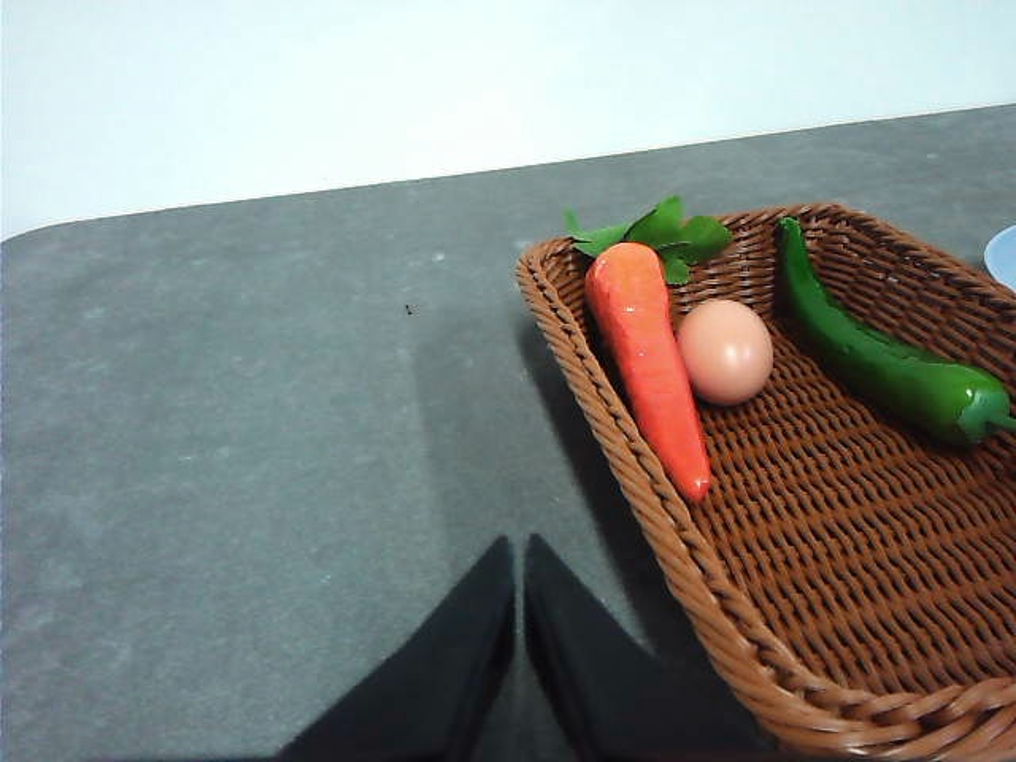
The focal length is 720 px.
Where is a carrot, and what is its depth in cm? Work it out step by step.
Pixel: (626, 289)
Edge pixels: (622, 381), (683, 365)
Size in the image = sqrt((683 - 622)^2 + (381 - 365)^2) = 63 px
Actual size: about 2.8 cm
Distance from the camera = focal length * actual size / size in the image = 720 * 2.8 / 63 = 32.0 cm
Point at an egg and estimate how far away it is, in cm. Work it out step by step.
Pixel: (724, 342)
Edge pixels: (711, 301), (744, 400)
Size in the image = sqrt((744 - 711)^2 + (400 - 301)^2) = 104 px
Actual size: about 5.0 cm
Distance from the camera = focal length * actual size / size in the image = 720 * 5.0 / 104 = 34.6 cm
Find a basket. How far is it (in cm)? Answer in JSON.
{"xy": [842, 570], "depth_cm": 25.9}
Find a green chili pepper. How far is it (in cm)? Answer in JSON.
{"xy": [954, 400], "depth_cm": 28.7}
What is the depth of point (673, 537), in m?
0.203
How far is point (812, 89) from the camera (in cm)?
74.1
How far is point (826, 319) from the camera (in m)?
0.362
